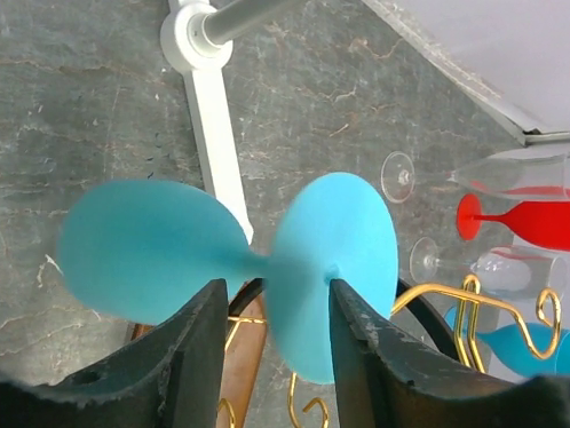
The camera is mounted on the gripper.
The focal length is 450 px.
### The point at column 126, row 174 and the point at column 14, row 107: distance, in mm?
about 92 millimetres

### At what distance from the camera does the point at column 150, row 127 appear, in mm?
about 380 millimetres

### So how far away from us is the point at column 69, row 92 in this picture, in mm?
about 339 millimetres

